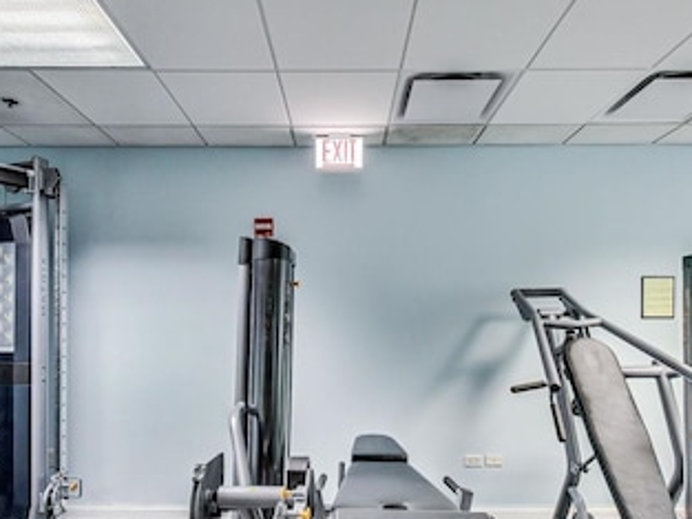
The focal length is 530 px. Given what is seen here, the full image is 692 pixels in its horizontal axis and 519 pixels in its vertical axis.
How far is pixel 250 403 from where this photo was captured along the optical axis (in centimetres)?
220

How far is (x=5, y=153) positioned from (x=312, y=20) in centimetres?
277

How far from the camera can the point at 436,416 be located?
359 centimetres

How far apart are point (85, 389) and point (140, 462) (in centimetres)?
64

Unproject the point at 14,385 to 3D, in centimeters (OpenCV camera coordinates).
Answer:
(-203, 79, 315)

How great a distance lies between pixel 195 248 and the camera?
3776 millimetres

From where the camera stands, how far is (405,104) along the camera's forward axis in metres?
3.17

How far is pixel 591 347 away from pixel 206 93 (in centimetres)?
246

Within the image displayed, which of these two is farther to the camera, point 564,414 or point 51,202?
point 51,202

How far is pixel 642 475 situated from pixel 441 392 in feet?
4.90

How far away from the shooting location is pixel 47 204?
3.35 m

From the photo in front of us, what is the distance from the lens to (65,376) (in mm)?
3387

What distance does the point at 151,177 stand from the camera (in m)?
3.83

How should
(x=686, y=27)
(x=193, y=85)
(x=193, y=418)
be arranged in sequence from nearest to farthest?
(x=686, y=27), (x=193, y=85), (x=193, y=418)

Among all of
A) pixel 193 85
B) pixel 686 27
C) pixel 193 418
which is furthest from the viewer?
pixel 193 418

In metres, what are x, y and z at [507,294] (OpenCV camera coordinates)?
(1.13, 0.28, 3.71)

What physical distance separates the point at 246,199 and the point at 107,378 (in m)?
1.60

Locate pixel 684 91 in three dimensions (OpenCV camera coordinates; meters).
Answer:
(1.84, -0.88, 3.03)

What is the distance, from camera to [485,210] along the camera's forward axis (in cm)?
381

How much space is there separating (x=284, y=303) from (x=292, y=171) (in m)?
1.56

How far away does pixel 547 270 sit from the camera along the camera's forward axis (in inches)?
148

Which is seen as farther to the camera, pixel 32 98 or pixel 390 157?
pixel 390 157

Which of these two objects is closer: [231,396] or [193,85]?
[193,85]
